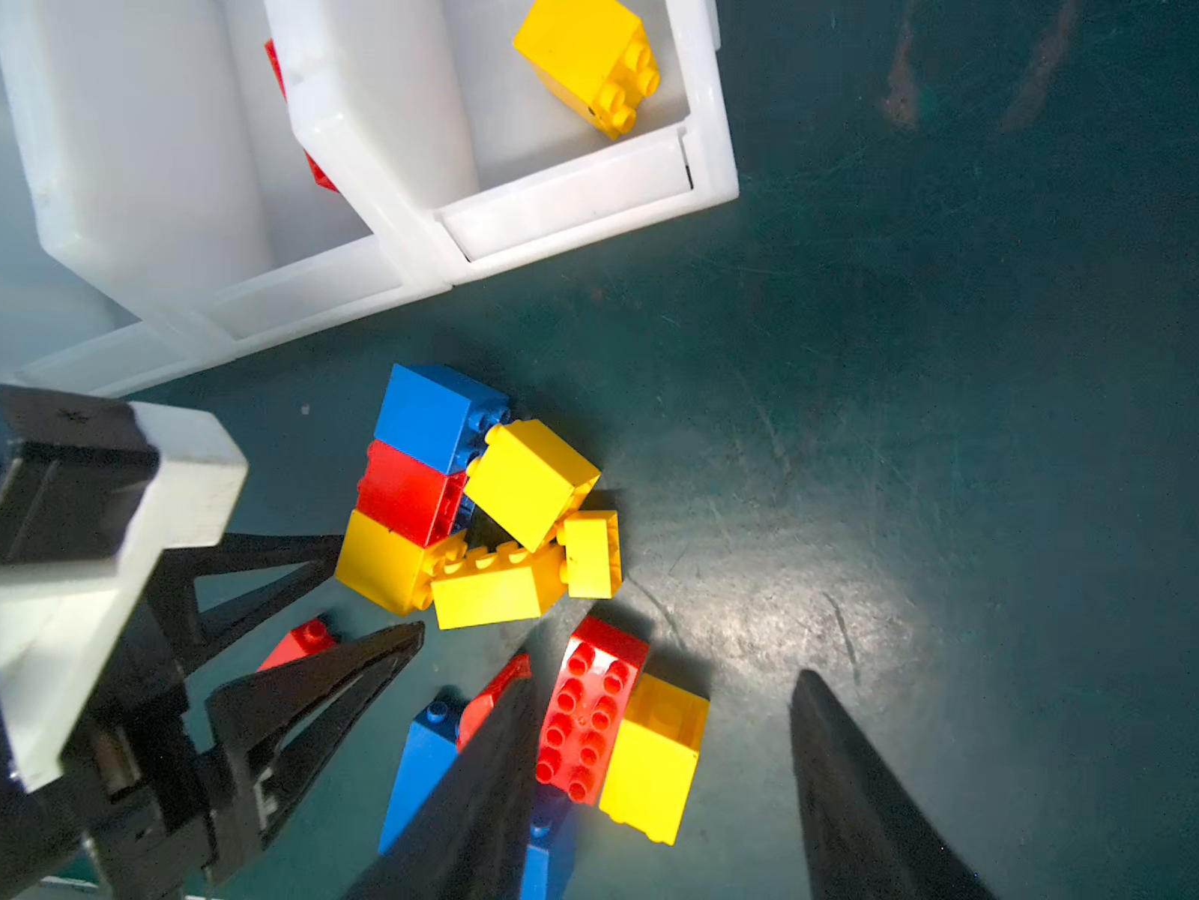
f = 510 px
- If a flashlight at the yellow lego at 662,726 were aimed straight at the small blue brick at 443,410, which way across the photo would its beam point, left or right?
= left
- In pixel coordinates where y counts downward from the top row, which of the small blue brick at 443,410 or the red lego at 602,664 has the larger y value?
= the red lego
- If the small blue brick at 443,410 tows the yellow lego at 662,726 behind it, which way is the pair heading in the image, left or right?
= left
